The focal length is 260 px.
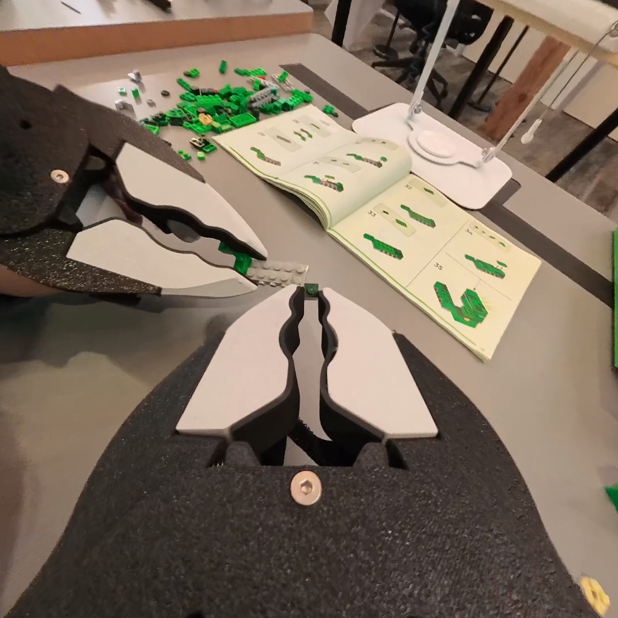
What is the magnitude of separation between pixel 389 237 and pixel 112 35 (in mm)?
473

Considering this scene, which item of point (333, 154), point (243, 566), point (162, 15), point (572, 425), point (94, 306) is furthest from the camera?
point (162, 15)

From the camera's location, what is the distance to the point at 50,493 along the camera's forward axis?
0.475 ft

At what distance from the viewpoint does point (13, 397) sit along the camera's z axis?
0.162 metres

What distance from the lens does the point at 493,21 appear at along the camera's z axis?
8.391 feet

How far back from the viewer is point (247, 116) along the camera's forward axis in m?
0.348

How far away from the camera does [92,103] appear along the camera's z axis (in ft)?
0.420

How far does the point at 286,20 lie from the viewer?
497 millimetres

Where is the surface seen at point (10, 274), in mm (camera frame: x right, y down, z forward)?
(-162, -19, 141)

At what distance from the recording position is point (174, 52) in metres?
0.405

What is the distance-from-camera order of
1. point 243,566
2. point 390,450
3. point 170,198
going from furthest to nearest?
point 170,198
point 390,450
point 243,566

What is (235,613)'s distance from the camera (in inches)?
1.43

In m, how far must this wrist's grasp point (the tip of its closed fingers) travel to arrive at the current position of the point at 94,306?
0.174

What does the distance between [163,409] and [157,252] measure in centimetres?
9.8

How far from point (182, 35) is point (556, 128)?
3.296 meters

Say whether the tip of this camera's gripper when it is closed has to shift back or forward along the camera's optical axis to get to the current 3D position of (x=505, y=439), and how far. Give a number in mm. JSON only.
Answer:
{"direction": "forward", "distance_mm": 61}

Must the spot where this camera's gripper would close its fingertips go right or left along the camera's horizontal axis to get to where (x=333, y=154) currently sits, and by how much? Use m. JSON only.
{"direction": "right", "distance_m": 0.031}

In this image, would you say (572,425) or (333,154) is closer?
(572,425)

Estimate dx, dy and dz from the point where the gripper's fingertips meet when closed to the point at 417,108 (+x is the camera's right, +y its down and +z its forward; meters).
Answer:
(0.169, -0.304, 0.262)

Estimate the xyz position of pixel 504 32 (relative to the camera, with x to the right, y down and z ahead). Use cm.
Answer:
(97.5, -137.6, 129.3)

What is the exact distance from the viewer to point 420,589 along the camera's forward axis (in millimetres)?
38

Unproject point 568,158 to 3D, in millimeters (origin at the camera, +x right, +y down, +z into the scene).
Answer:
(1089, -632, 1087)

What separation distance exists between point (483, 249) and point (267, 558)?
14.09 inches

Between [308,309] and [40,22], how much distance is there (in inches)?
19.39

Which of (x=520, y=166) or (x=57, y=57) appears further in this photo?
(x=520, y=166)

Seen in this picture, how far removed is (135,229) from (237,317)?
0.326 ft

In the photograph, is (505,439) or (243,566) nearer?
(243,566)
